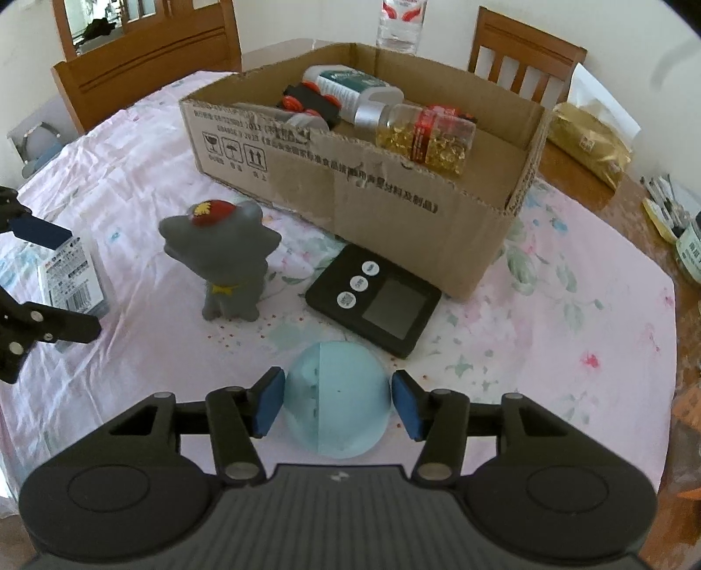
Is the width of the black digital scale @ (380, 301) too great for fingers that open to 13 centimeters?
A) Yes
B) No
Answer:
B
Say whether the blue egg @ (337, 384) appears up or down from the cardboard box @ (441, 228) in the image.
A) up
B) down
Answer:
B
